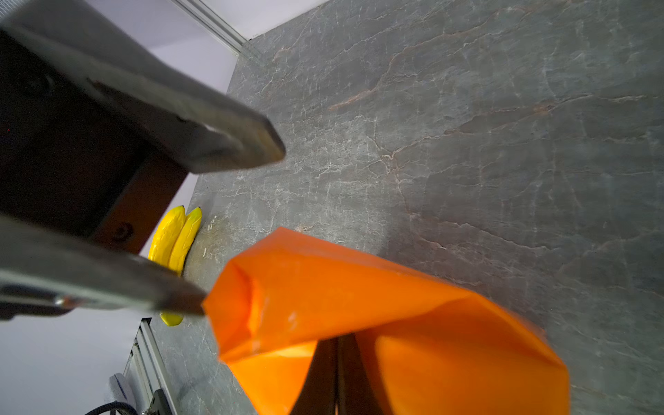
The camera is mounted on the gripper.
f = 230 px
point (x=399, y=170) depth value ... 244 mm
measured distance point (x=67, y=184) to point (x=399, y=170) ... 230 mm
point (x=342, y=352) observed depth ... 73 mm
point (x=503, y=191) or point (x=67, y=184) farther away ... point (x=503, y=191)
